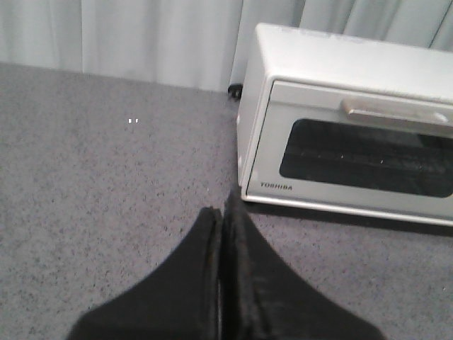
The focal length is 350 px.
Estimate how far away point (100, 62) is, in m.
0.734
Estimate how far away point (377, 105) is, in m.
0.347
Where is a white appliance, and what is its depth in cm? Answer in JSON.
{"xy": [345, 117], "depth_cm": 36.6}
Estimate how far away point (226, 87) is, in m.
0.775
